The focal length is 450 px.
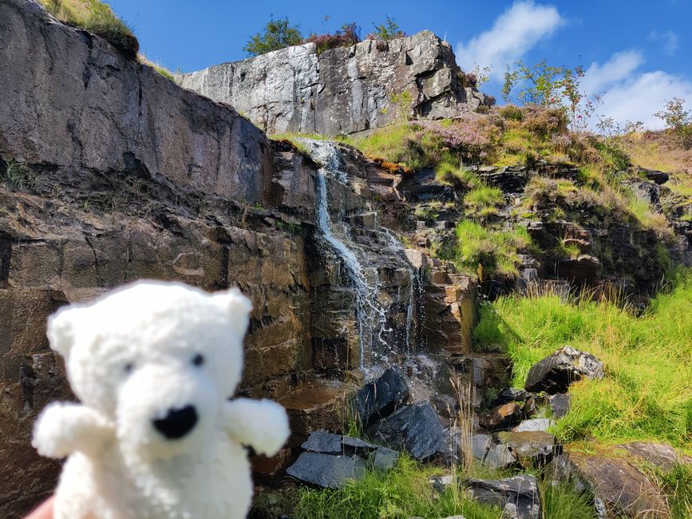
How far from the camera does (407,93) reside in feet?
41.7

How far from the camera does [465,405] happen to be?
510 centimetres

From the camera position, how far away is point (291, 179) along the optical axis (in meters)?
5.92

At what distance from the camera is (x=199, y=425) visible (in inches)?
35.7

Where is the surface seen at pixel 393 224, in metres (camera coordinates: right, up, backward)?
(0.93, 0.69, -8.81)

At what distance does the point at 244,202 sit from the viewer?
17.0 ft

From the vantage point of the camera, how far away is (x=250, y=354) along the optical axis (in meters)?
4.17

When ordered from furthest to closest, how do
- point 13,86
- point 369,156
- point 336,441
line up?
point 369,156 → point 336,441 → point 13,86

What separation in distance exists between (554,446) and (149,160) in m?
4.27

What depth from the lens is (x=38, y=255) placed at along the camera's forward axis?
267 cm

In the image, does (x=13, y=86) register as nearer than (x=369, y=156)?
Yes

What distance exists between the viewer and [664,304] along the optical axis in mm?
8953

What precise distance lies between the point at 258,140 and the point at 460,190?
5736 millimetres

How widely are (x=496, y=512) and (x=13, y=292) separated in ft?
10.2

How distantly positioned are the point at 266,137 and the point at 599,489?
5112 millimetres

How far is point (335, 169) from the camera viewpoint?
8305 mm

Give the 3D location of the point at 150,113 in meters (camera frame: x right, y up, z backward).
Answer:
(-1.75, 1.30, -4.00)

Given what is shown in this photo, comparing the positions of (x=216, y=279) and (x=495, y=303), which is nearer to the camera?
(x=216, y=279)

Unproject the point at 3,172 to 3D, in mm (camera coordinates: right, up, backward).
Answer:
(-2208, 564, -2879)

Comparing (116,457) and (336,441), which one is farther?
(336,441)

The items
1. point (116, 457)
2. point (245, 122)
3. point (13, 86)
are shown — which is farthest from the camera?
point (245, 122)

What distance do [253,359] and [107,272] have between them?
1.64 meters

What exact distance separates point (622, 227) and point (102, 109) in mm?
10497
